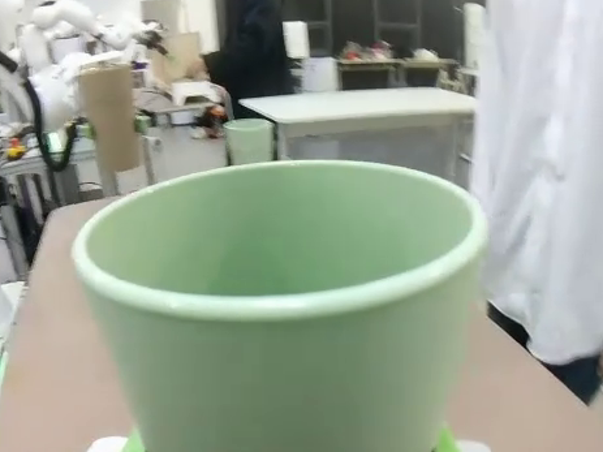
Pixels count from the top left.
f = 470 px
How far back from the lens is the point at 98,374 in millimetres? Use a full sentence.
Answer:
In this image, the depth of the point at 98,374 is roughly 502 millimetres.
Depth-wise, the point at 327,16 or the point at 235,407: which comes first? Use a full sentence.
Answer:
Weighing the point at 327,16 against the point at 235,407 for camera distance, the nearer is the point at 235,407.
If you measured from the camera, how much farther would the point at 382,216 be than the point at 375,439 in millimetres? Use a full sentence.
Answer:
Measured from the camera, the point at 382,216 sits behind the point at 375,439 by 44 millimetres.
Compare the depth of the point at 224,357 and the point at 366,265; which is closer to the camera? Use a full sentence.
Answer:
Depth-wise, of the point at 224,357 and the point at 366,265, the nearer is the point at 224,357.
